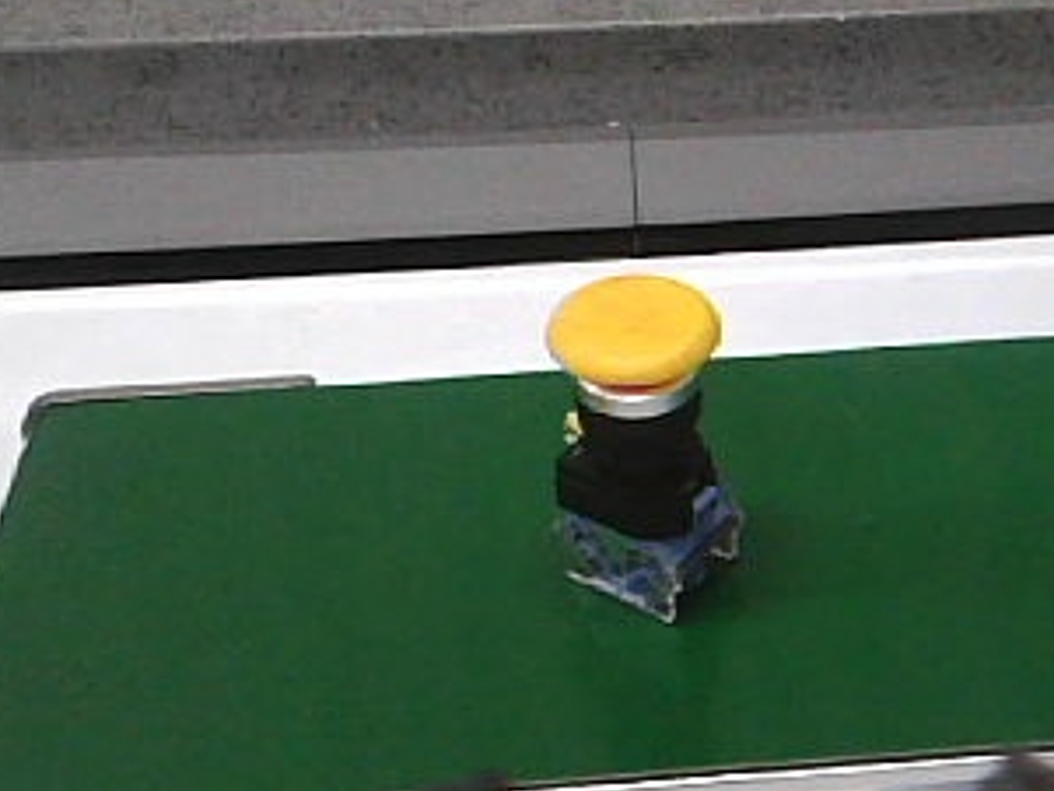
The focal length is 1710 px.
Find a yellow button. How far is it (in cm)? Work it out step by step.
Pixel: (635, 327)
Edges: (548, 332), (719, 332)
Apparent size = 719 - 548 = 171 px
Real size ~ 3.8 cm
Distance = focal length * real size / apparent size = 1710 * 3.8 / 171 = 38.0 cm
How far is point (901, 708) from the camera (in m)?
0.39
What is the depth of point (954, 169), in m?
0.64
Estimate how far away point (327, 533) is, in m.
0.43
